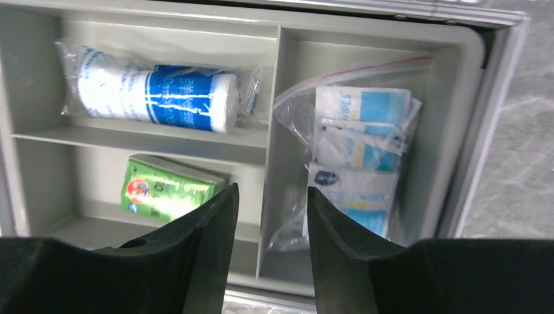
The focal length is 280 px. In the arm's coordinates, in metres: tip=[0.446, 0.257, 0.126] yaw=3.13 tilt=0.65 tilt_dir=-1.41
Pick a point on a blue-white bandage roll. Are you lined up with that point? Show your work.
Blue-white bandage roll: pixel (168, 95)
Going straight down, the gripper lands at: (271, 191)
Offset right in the image ≈ -0.050 m
Offset up in the image ≈ 0.050 m
Image right, in the arm's axes = (cos(yaw), sin(yaw)) = (cos(3.13), sin(3.13)) = (-1.000, 0.012)
Image up, in the arm's axes = (-sin(yaw), cos(yaw)) = (-0.012, -1.000)
Move = offset right × image right + offset up × image up = -0.050 × (-1.000, 0.012) + 0.050 × (-0.012, -1.000) = (0.049, -0.051) m
New position = tip + move = (0.446, 0.257) + (0.049, -0.051) = (0.495, 0.206) m
Length of the move = √(0.049² + (-0.051)²) = 0.071 m
Lined up (within 0.02 m)? 0.071 ≥ 0.02, so no
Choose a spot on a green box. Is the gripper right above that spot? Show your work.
Green box: pixel (166, 189)
Going straight down, the gripper lands at: (271, 191)
Offset right in the image ≈ -0.064 m
Offset up in the image ≈ -0.004 m
Image right, in the arm's axes = (cos(yaw), sin(yaw)) = (cos(3.13), sin(3.13)) = (-1.000, 0.012)
Image up, in the arm's axes = (-sin(yaw), cos(yaw)) = (-0.012, -1.000)
Move = offset right × image right + offset up × image up = -0.064 × (-1.000, 0.012) + (-0.004) × (-0.012, -1.000) = (0.064, 0.003) m
New position = tip + move = (0.446, 0.257) + (0.064, 0.003) = (0.510, 0.260) m
Length of the move = √(0.064² + 0.003²) = 0.064 m
Lined up (within 0.02 m)? 0.064 ≥ 0.02, so no
